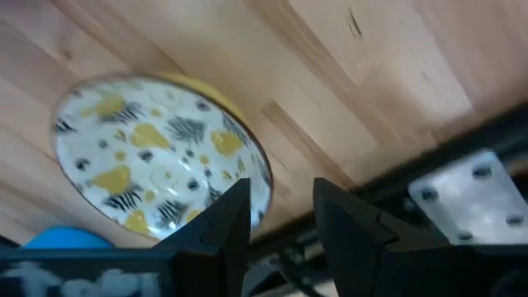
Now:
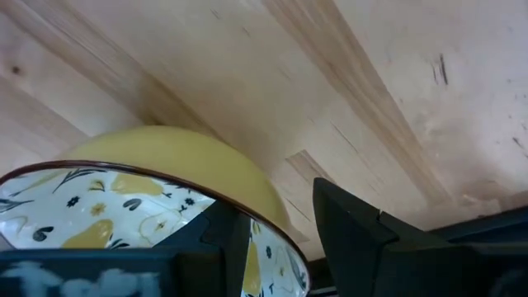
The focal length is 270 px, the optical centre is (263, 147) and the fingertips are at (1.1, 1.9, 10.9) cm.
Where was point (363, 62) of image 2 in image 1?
[298, 20]
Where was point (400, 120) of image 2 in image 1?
[336, 66]
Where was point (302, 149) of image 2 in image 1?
[272, 100]
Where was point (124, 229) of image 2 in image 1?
[139, 176]
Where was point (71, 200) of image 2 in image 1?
[102, 143]
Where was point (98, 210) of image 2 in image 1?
[120, 157]
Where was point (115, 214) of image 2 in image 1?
[132, 162]
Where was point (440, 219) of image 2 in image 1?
[392, 156]
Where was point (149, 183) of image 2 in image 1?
[158, 136]
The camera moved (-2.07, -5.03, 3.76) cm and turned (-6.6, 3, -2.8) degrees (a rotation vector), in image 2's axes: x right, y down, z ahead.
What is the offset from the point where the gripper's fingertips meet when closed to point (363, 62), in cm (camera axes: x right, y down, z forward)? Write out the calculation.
Match in image 1: (298, 20)
Lens distortion: small
With the camera's turn undone = (298, 20) rotated by (6.6, -3, 2.8) degrees = (293, -18)
Shift in y = -18 − 62 = -80 px
Pixels from centre = -18 − 147 = -165 px
Depth = (focal length × move down − pixels from centre × move ahead) ÷ shift = (270 × (-5.03) − (-165) × 3.76) ÷ (-80) = (-1358.1 − (-620.4)) ÷ (-80) = -737.7 ÷ (-80) = 9.2 cm
Right of the camera = (x − centre x) × depth ÷ focal length = (363 − 263) × 9.2 ÷ 270 = 3.4 cm
Down from the camera = (y − centre y) × depth ÷ focal length = (62 − 147) × 9.2 ÷ 270 = -2.9 cm
From the fingertips = (right, down, depth) − fingertips = (3.4, -2.9, 9.2) − (1.1, 1.9, 10.9) = (2.3, -4.8, -1.7) cm
Would closing now pinch that exact spot? no
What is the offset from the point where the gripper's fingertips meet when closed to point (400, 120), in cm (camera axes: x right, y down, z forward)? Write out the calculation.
Match in image 1: (336, 66)
Lens distortion: small
With the camera's turn undone = (336, 66) rotated by (6.6, -3, 2.8) degrees = (328, 36)
Shift in y = 36 − 120 = -84 px
Pixels from centre = 36 − 147 = -111 px
Depth = (focal length × move down − pixels from centre × move ahead) ÷ shift = (270 × (-5.03) − (-111) × 3.76) ÷ (-84) = (-1358.1 − (-417.36)) ÷ (-84) = -940.74 ÷ (-84) = 11.2 cm
Right of the camera = (x − centre x) × depth ÷ focal length = (400 − 263) × 11.2 ÷ 270 = 5.7 cm
Down from the camera = (y − centre y) × depth ÷ focal length = (120 − 147) × 11.2 ÷ 270 = -1.1 cm
From the fingertips = (right, down, depth) − fingertips = (5.7, -1.1, 11.2) − (1.1, 1.9, 10.9) = (4.6, -3.0, 0.3) cm
Would closing now pinch that exact spot? no
